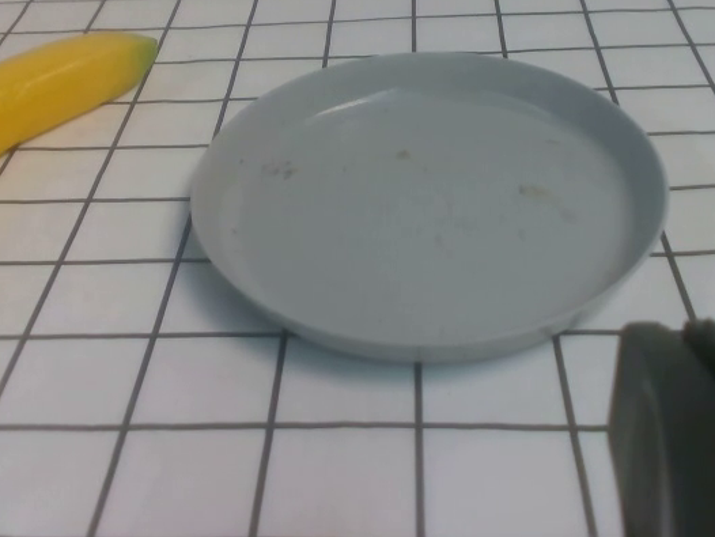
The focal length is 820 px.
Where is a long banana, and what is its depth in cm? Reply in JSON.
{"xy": [16, 99], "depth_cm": 38.1}
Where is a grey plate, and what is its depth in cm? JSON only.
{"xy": [417, 205], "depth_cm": 34.5}
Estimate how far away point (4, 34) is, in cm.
48.7
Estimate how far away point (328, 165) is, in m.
0.369
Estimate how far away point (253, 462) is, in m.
0.259
